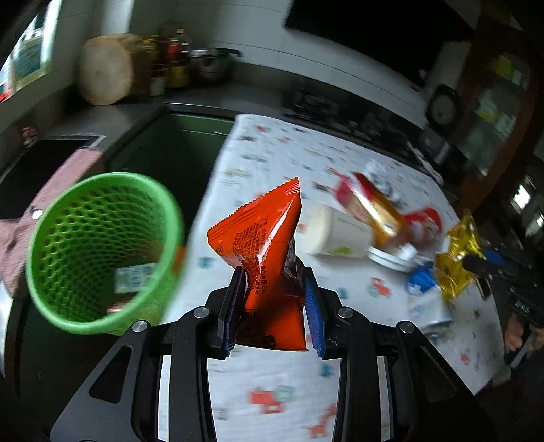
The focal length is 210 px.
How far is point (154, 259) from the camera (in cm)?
40.7
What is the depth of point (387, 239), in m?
0.284
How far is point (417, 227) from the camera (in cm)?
31.0
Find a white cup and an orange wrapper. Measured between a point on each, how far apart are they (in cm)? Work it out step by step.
White cup: at (337, 235), depth ≈ 25.6 cm
Orange wrapper: at (262, 245), depth ≈ 9.8 cm
Difference in the image plane ≈ 8.5 cm
Depth difference = 25.6 - 9.8 = 15.8 cm
Distance = √(difference in the image plane² + depth difference²) = √(8.5² + 15.8²) = 17.9 cm
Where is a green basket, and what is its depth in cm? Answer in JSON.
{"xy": [102, 252], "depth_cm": 33.8}
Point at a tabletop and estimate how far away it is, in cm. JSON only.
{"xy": [272, 391], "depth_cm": 16.1}
